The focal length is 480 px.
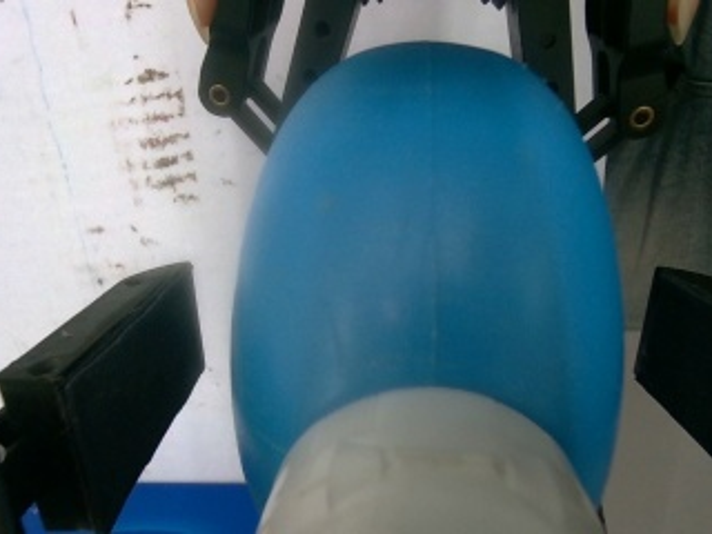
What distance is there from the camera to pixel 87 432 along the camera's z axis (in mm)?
64

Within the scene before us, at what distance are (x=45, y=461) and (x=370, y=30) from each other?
23.6 cm

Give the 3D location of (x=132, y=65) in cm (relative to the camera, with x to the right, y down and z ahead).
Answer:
(-11.9, -10.7, 25.9)

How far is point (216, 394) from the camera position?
313 millimetres

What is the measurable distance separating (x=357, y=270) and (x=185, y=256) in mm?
241

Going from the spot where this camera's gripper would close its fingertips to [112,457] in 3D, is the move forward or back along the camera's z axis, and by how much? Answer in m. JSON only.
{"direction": "back", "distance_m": 0.043}

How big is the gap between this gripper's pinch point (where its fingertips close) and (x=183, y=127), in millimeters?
204

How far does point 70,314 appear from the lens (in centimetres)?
30.6

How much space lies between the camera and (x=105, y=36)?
0.839 feet

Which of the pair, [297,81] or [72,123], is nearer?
[297,81]

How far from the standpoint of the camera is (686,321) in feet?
0.25

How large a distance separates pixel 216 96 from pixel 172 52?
0.17 metres

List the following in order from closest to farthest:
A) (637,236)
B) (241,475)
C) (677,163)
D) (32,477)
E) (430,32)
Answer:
(32,477) < (430,32) < (241,475) < (677,163) < (637,236)

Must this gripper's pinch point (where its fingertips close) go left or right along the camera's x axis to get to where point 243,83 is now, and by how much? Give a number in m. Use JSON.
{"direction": "left", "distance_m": 0.039}

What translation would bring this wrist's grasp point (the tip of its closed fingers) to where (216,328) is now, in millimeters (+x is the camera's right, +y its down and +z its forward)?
(-98, 30, 186)

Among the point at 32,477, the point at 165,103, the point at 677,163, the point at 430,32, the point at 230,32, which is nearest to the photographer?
the point at 32,477

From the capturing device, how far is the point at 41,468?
0.06m

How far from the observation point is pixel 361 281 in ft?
0.22

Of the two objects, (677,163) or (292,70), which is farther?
(677,163)

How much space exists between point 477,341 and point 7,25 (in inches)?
12.25

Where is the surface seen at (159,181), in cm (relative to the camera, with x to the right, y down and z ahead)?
(-11.1, -4.8, 27.6)

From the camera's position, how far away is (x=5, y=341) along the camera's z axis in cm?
31.6

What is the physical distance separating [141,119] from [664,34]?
251 mm

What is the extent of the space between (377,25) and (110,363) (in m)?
0.23

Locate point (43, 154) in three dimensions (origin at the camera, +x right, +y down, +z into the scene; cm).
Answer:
(-17.7, -6.4, 27.7)

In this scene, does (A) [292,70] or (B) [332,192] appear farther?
(A) [292,70]

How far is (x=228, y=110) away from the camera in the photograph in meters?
0.12
